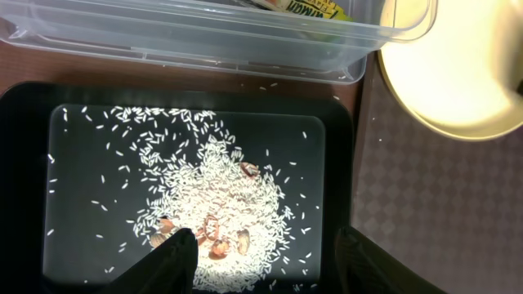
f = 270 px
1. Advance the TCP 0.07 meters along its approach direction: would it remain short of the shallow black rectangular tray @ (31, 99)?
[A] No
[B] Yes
[B] Yes
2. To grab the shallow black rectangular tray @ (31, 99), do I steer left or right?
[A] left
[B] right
[A] left
